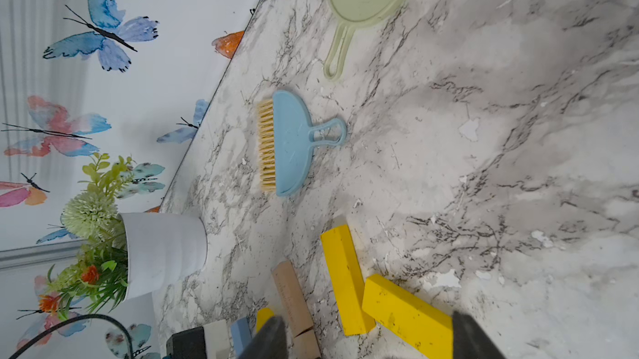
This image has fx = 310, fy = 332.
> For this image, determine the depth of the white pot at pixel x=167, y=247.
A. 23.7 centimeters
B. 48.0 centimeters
B. 48.0 centimeters
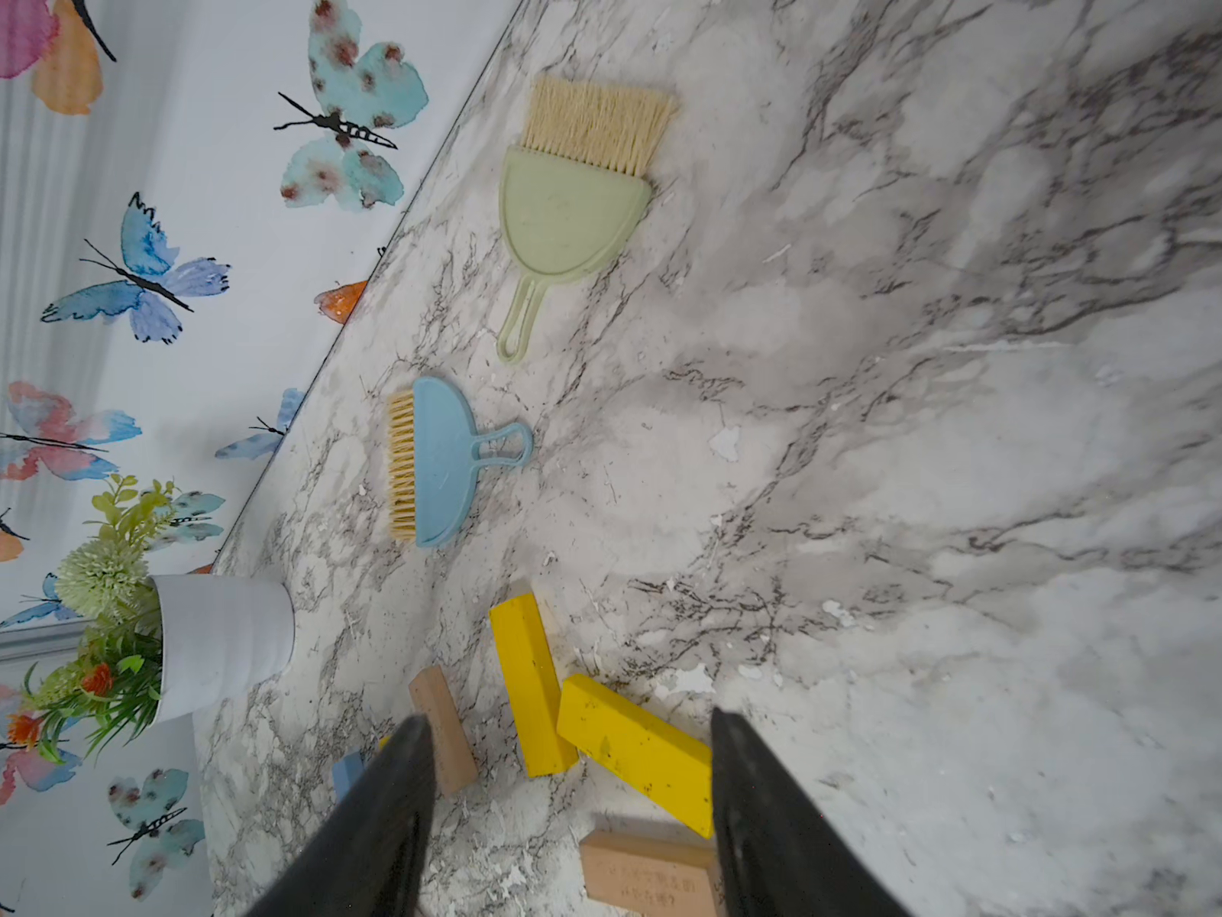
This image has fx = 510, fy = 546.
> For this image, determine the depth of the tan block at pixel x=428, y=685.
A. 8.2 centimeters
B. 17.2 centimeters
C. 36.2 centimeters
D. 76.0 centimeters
C. 36.2 centimeters
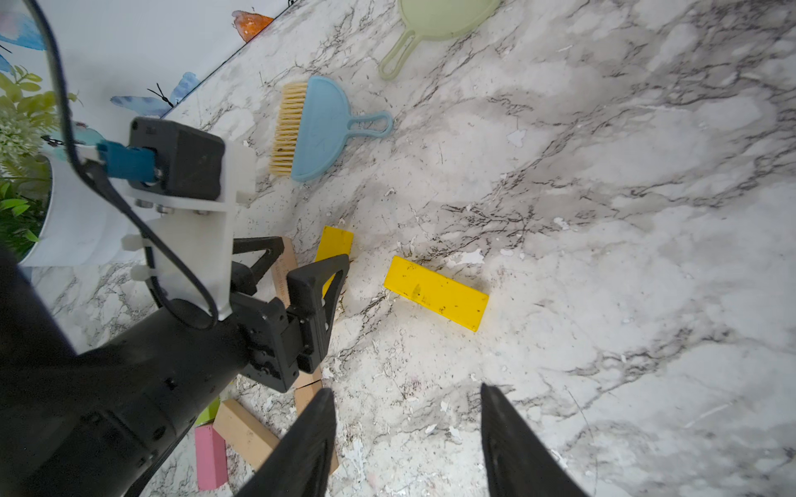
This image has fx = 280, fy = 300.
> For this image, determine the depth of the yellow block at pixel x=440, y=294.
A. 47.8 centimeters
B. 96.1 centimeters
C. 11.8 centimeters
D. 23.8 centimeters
D. 23.8 centimeters
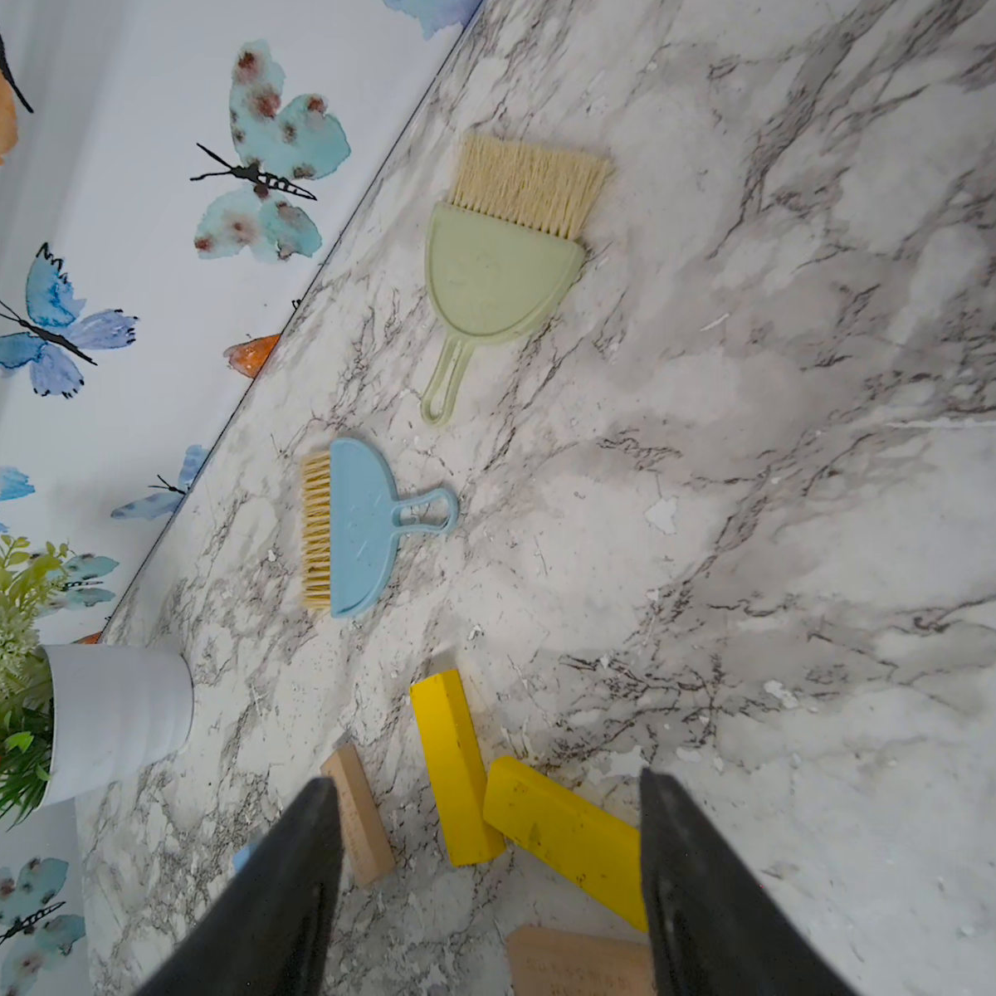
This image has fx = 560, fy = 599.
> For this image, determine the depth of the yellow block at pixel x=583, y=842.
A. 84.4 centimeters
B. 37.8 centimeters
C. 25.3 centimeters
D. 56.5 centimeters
C. 25.3 centimeters
